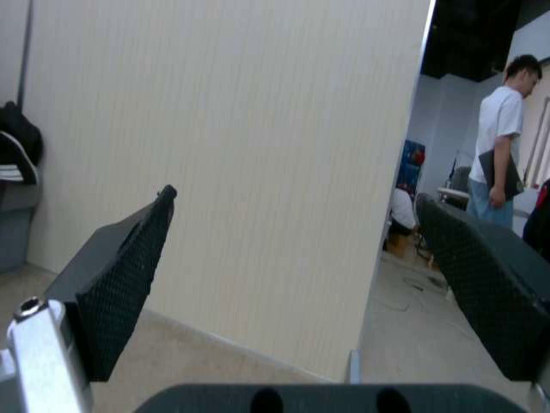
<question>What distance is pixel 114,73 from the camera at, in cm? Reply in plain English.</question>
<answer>Pixel 114,73 has a depth from the camera of 94.0 centimeters.</answer>
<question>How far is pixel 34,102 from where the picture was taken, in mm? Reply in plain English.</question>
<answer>Measured from the camera, pixel 34,102 is 966 millimeters away.</answer>
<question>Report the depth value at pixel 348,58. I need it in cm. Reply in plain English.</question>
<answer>Pixel 348,58 has a depth from the camera of 88.3 centimeters.</answer>
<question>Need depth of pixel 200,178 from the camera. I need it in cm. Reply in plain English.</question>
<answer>The z-distance from the camera to pixel 200,178 is 94.4 centimeters.</answer>
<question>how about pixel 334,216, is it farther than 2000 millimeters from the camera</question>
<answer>No.</answer>
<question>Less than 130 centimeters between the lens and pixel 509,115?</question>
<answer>No.</answer>
